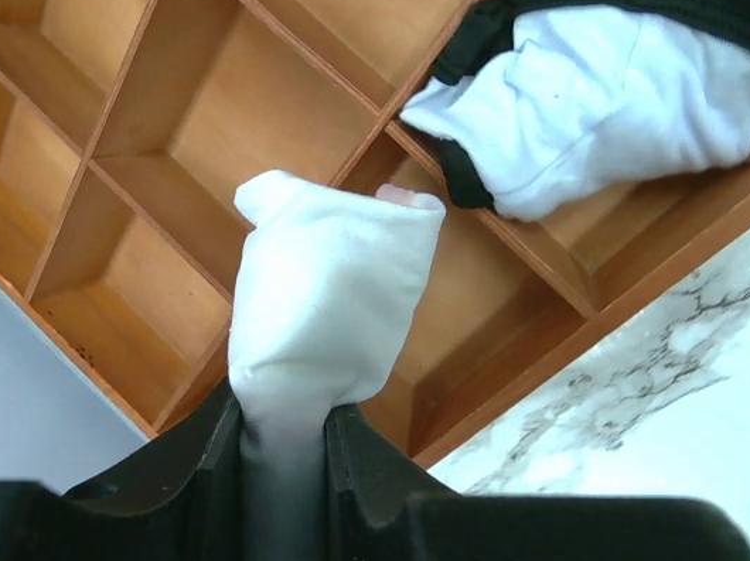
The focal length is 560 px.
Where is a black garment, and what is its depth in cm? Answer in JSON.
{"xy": [718, 7], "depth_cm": 12.3}
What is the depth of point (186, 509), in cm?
6.9
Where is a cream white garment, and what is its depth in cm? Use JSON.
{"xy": [607, 95], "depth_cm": 13.4}
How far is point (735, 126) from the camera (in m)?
0.13
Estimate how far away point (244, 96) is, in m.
0.22
